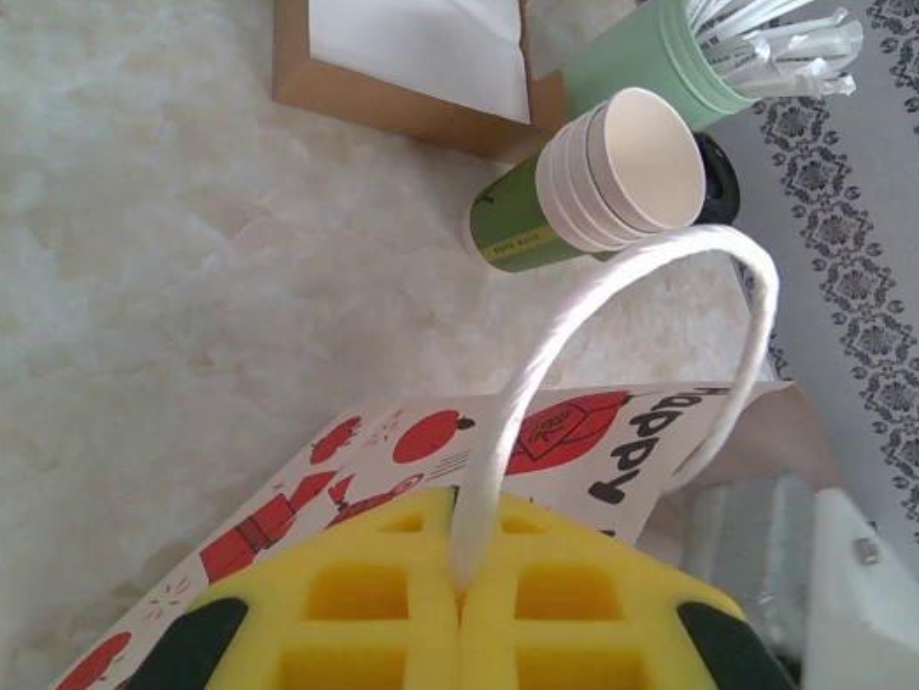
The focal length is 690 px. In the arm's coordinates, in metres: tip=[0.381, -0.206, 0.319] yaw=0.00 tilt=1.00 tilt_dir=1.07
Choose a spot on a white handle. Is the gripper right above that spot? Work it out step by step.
White handle: at (477, 501)
Spot straight below the gripper: (75, 532)
Gap right in the picture: about -0.010 m (measured in the arm's xy plane; from this camera angle, the point appears right of the landing spot)
Gap up in the picture: about 0.002 m
Picture right, in the arm's axes = (cos(yaw), sin(yaw)) = (cos(0.00), sin(0.00)) = (1.000, 0.000)
Picture up, in the arm's axes = (-sin(yaw), cos(yaw)) = (0.000, 1.000)
Move = gap right * picture right + gap up * picture up = -0.010 * (1.000, 0.000) + 0.002 * (0.000, 1.000) = (-0.010, 0.002) m
New position = tip + move = (0.381, -0.206) + (-0.010, 0.002) = (0.371, -0.204) m
Length of the move = sqrt((-0.010)^2 + 0.002^2) = 0.010 m
Lined up (within 0.02 m)? 0.010 < 0.02, so yes
